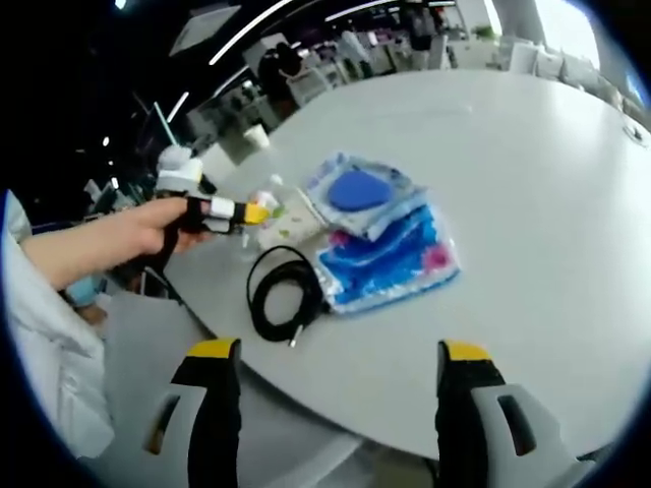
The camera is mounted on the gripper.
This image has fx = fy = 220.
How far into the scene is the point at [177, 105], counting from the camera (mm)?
Close to 3055 mm.
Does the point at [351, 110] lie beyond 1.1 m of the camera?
No.
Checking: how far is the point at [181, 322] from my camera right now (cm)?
It's 31.4 cm away.
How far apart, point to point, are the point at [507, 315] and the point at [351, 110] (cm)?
It's about 67.4 cm.
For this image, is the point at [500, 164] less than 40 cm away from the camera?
Yes.
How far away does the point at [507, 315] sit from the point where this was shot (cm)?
The point at [507, 315] sits about 14.1 cm away.
